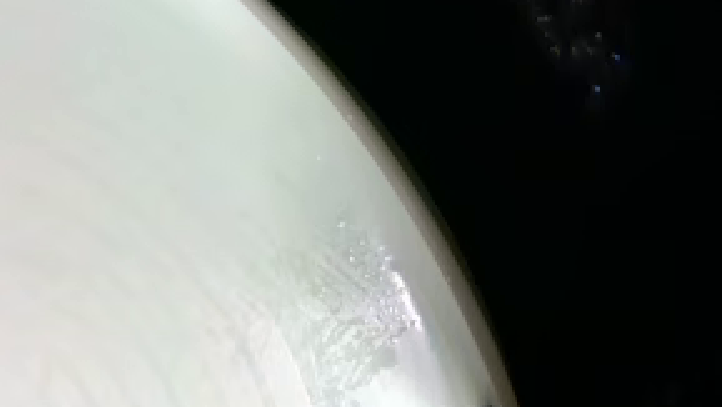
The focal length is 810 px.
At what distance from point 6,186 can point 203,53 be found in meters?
0.039

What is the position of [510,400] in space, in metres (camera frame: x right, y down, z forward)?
(0.019, 0.025, 0.101)

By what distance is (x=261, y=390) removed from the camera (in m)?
0.119

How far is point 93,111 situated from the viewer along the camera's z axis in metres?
0.115

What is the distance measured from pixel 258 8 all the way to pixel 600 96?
42mm

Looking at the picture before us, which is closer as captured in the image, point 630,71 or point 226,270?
point 630,71

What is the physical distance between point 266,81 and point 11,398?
0.233 ft

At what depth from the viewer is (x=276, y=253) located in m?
0.110

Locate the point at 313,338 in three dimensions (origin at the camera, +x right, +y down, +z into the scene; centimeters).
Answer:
(-0.6, 1.8, 11.3)

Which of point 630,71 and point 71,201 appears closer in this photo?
point 630,71

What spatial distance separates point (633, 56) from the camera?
0.085m

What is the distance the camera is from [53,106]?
11.8 centimetres

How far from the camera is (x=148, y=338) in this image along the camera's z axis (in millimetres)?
124

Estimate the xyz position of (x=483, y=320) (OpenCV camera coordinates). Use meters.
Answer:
(0.016, 0.015, 0.102)

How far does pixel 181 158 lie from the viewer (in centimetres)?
11.1

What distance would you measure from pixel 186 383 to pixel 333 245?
0.110ft

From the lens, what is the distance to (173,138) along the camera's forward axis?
0.111 m

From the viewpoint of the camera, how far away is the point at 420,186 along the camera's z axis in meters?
0.102

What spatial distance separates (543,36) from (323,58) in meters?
0.027

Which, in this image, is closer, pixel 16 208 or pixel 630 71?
pixel 630 71

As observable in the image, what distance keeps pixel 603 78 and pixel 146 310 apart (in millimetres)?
73
